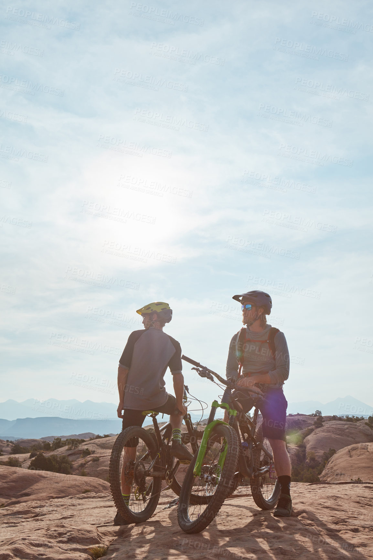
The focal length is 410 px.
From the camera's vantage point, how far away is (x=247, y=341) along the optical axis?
5852 millimetres

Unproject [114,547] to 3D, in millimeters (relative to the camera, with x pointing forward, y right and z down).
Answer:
(4344, -750, 2800)

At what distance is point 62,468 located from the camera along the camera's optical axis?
790 inches

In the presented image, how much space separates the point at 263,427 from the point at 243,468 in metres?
0.65

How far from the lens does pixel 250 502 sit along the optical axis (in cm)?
627

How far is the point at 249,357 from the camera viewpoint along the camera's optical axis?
5.76m

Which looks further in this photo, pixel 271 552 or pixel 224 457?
pixel 224 457

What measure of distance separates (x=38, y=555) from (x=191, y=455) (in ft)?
8.77

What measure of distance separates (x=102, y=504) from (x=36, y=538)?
390 centimetres

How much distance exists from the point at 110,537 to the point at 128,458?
2.99ft

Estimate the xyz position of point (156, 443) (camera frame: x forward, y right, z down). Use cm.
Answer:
(588, -43, 232)

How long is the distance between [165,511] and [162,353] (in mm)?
2340

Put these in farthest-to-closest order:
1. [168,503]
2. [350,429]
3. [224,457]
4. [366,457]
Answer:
[350,429] → [366,457] → [168,503] → [224,457]

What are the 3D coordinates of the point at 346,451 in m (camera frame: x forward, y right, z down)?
(18.53, 7.14, 7.67)

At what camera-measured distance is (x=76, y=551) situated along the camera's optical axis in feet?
13.3

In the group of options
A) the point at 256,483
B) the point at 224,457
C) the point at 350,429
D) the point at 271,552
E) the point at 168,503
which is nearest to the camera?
the point at 271,552

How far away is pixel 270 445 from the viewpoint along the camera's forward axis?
18.7 ft

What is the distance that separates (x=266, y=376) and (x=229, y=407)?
701 millimetres

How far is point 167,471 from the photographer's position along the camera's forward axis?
19.4ft

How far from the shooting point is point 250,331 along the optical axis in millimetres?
5875

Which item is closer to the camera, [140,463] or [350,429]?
[140,463]

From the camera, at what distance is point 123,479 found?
5348 mm

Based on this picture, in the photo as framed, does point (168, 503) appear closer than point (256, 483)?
No
